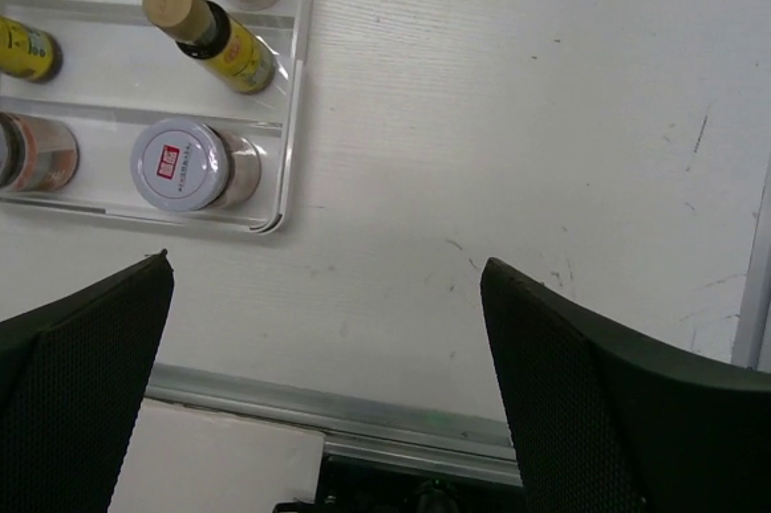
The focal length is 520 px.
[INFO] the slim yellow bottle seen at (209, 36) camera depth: 11.9 inches.
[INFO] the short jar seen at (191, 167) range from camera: 13.0 inches.
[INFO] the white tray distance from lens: 17.0 inches.
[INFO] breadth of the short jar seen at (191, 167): 2.2 inches.
